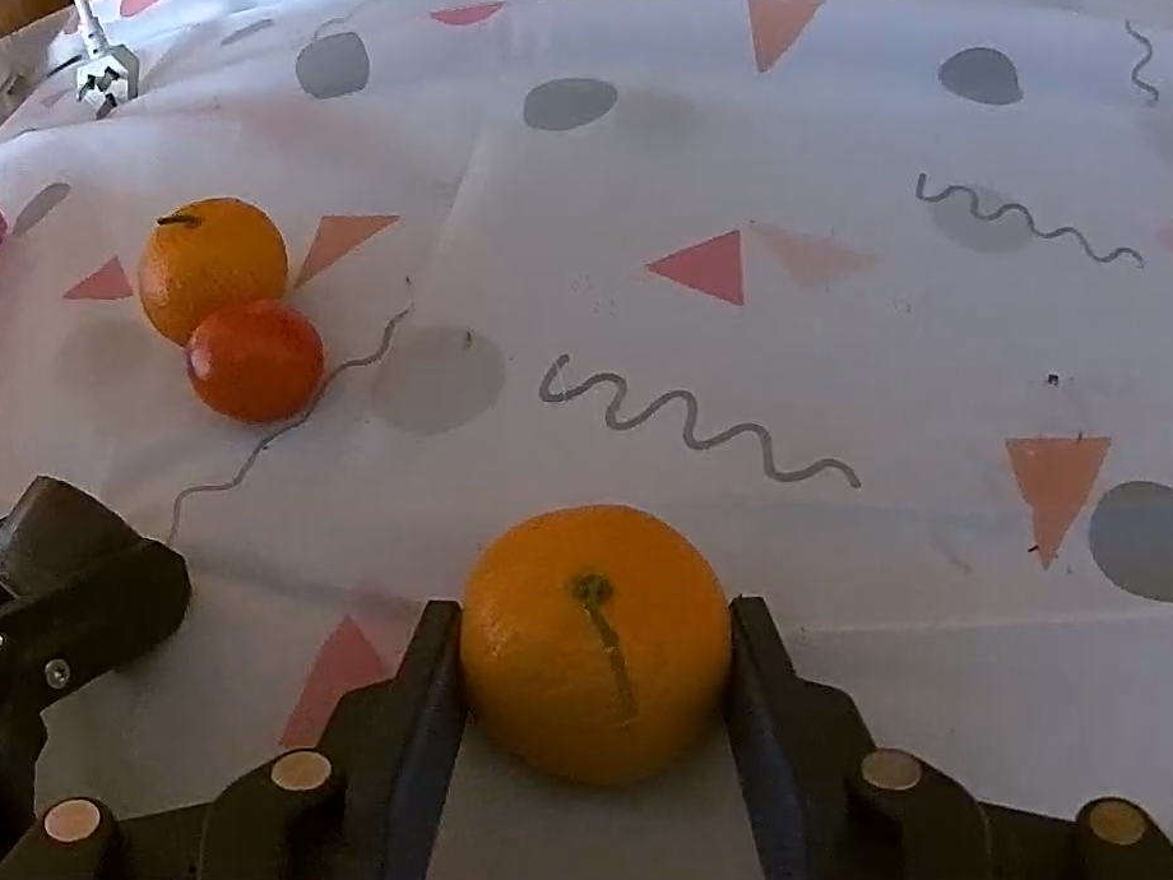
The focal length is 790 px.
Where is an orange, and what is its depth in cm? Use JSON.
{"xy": [592, 612], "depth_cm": 9.8}
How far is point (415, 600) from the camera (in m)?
0.134
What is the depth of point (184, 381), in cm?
17.6
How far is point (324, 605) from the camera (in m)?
0.134
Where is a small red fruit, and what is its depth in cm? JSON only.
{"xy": [251, 359], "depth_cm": 15.5}
